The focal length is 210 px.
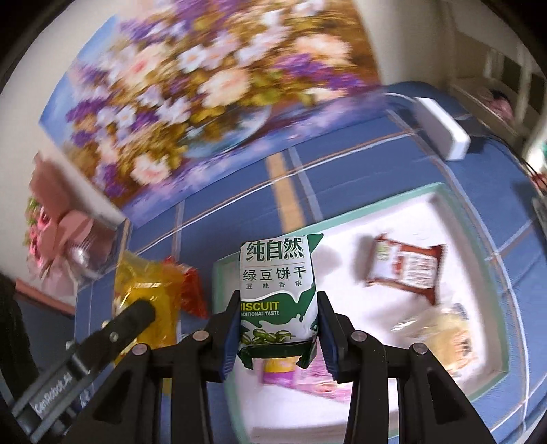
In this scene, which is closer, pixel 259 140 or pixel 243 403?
pixel 243 403

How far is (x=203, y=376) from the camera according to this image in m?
0.06

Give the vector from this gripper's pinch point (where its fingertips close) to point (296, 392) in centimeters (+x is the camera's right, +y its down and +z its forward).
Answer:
(2.0, 12.3, 4.8)

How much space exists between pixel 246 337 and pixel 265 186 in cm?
25.7

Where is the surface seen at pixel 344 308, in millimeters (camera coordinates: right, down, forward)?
(70, 70, 200)

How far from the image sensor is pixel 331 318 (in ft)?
0.29

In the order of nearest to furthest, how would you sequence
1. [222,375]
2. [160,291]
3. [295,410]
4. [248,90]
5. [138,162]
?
[222,375], [160,291], [295,410], [248,90], [138,162]

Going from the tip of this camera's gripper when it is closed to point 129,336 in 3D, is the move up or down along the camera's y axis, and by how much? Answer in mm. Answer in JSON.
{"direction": "down", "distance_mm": 22}

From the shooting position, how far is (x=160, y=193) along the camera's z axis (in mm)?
370

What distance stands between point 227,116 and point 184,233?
211 mm

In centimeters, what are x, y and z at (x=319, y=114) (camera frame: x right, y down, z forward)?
(6.8, -20.4, 29.2)

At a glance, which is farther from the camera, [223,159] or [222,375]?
[223,159]

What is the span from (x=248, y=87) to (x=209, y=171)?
0.17m

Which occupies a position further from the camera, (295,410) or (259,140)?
(259,140)

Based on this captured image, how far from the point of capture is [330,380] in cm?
14.4

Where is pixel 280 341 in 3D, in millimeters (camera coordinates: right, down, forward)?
(2, 50, 96)

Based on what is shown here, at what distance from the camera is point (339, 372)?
63 millimetres

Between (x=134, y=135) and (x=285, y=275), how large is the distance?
0.36m

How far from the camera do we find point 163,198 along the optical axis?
1.254 ft

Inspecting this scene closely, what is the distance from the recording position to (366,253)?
0.21 m

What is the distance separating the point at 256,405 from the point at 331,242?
0.693 feet

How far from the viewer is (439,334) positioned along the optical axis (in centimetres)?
11.9

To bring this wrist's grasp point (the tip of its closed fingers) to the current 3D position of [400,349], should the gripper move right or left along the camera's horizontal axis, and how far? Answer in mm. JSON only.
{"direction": "right", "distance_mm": 50}

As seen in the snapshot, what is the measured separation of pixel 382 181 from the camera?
0.24 meters

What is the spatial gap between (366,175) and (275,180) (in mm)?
136

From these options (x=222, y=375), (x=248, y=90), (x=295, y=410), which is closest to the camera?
(x=222, y=375)

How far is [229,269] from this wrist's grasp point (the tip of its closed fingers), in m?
0.14
